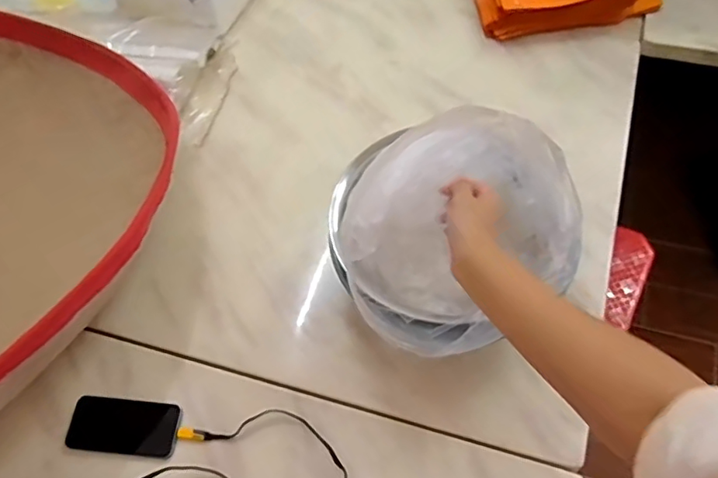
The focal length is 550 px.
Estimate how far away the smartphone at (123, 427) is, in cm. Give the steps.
Edge pixels: (69, 422), (177, 434)
True size across the line of sight ≈ 14.5 cm
Apparent size = sqrt((177 - 69)^2 + (434 - 422)^2) = 109 px
Depth = focal length * true size / apparent size = 550 * 14.5 / 109 = 73.2 cm
